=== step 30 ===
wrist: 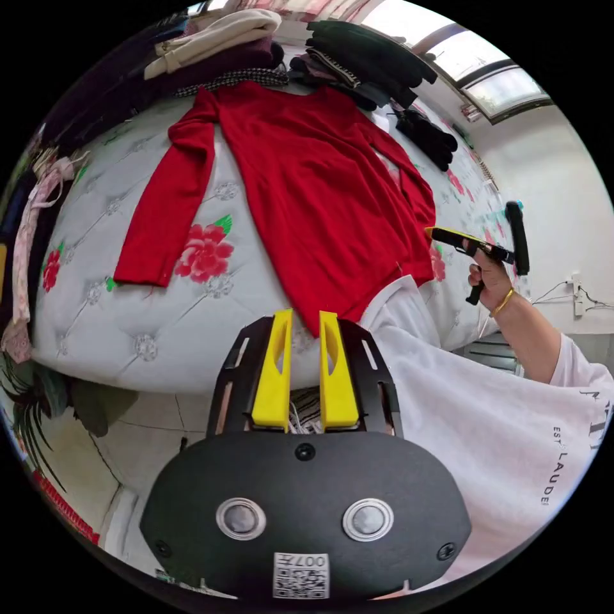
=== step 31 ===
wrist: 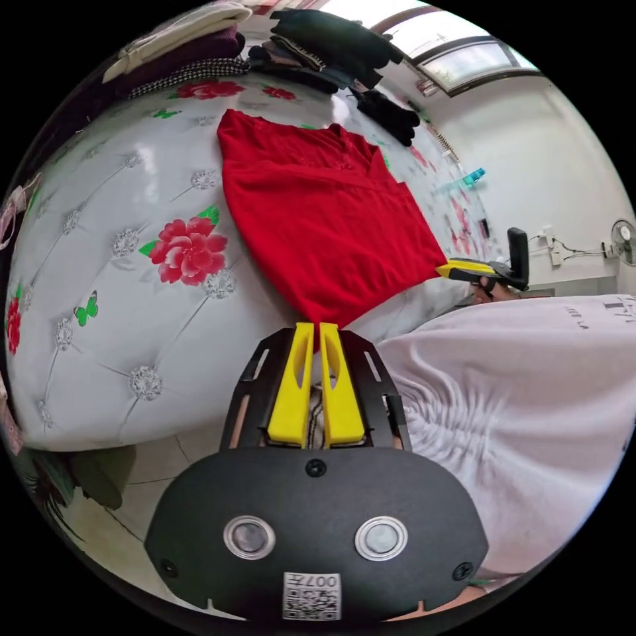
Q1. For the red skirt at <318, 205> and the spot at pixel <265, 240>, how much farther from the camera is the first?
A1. approx. 3.3cm

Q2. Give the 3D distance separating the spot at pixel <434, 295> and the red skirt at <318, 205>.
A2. approx. 30.6cm

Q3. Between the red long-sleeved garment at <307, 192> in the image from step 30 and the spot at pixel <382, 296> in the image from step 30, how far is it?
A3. approx. 17.8cm

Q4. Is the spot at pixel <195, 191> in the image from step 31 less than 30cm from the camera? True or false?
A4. true

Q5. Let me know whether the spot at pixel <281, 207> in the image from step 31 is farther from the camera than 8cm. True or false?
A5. true

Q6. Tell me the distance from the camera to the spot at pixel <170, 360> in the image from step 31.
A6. approx. 12.7cm

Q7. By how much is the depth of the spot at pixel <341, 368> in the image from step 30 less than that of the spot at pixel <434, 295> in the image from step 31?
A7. 27.7cm

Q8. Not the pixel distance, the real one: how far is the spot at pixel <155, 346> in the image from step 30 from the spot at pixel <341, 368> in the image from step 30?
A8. approx. 19.8cm

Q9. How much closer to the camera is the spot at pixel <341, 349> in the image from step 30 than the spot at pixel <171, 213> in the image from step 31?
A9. 4.2cm

